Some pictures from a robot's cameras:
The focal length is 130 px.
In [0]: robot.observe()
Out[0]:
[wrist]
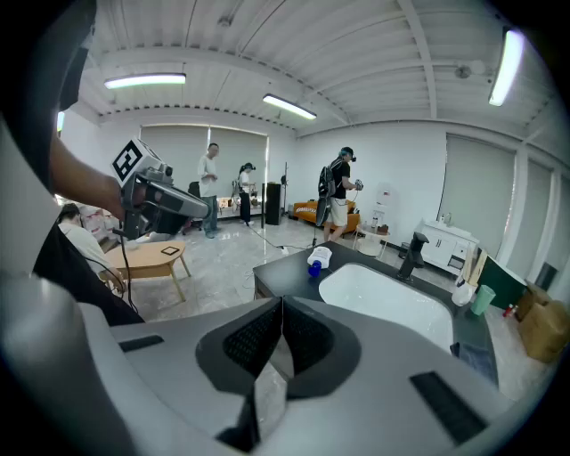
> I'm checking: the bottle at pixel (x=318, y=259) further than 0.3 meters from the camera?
Yes
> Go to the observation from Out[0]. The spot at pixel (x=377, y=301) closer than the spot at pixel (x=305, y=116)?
Yes
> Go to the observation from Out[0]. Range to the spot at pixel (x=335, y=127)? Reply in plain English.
Somewhere near 2.90 meters.
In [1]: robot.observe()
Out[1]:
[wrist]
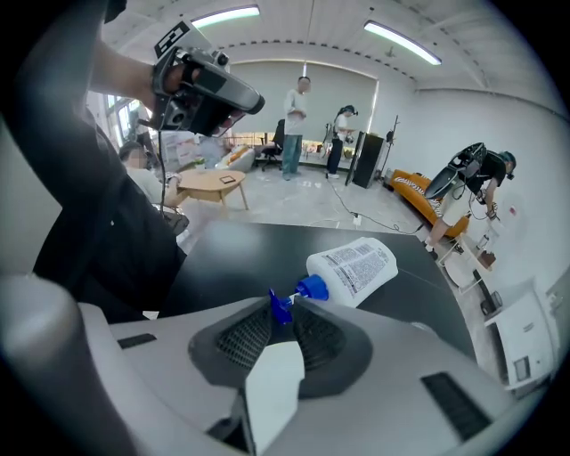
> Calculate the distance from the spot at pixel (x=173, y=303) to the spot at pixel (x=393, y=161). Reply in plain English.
Looks like 4.34 meters.
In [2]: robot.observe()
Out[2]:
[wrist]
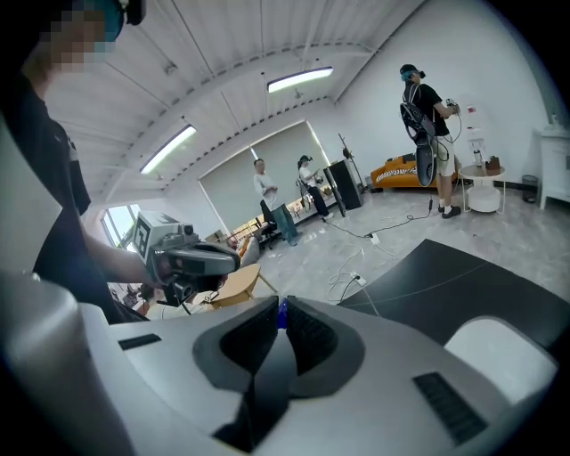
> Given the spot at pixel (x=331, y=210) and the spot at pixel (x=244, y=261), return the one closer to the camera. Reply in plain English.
The spot at pixel (x=244, y=261) is closest.
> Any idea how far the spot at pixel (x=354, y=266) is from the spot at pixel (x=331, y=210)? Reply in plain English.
Roughly 2.30 meters.
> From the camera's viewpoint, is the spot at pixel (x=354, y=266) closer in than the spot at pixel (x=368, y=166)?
Yes
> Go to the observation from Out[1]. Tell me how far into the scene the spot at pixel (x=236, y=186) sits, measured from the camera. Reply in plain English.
Approximately 1.25 meters.
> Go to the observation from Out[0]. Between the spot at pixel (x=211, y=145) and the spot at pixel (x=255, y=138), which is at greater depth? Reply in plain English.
the spot at pixel (x=255, y=138)
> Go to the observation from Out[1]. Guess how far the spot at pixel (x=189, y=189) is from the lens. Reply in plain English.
About 1.10 meters.
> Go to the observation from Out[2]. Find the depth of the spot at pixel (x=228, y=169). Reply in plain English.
3.36 meters.
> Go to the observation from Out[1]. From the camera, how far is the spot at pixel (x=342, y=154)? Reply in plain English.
2.95 meters or so.
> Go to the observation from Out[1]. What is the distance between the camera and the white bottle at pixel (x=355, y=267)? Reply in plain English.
Close to 0.13 meters.
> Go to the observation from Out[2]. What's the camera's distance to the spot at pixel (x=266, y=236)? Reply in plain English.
Approximately 3.51 meters.
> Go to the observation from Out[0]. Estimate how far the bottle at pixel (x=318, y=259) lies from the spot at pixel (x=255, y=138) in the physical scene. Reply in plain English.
Roughly 4.25 meters.
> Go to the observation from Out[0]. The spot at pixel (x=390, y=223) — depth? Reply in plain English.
That's 2.43 meters.
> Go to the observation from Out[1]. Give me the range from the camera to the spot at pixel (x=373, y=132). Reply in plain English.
It's roughly 2.52 meters from the lens.
